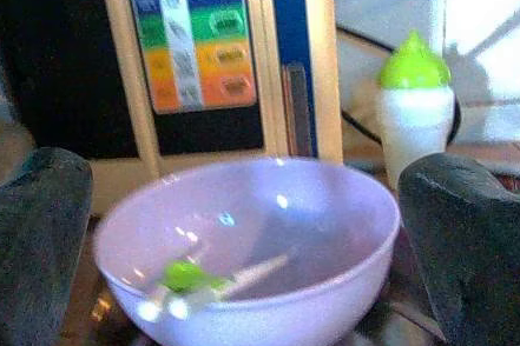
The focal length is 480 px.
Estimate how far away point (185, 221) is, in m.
0.28
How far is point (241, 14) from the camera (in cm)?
27.6
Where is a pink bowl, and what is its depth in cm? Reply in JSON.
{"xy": [247, 211], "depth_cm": 29.1}
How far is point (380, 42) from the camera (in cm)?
41.3
